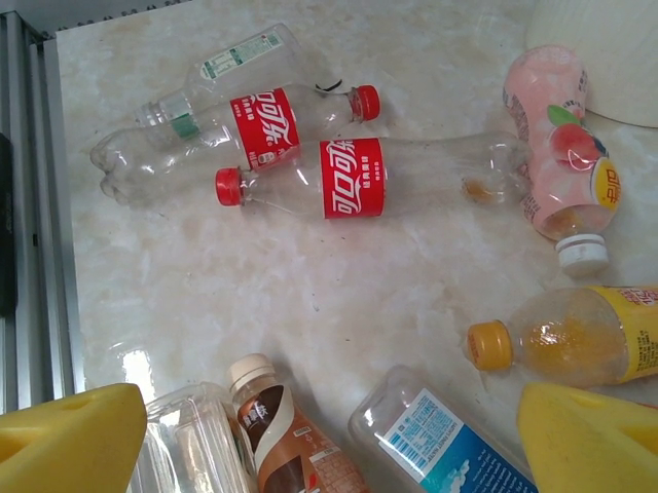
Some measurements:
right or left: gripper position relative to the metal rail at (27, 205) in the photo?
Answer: Right.
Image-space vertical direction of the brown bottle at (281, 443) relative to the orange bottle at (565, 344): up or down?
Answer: Down.
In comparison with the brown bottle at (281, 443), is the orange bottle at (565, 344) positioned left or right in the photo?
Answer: Right.
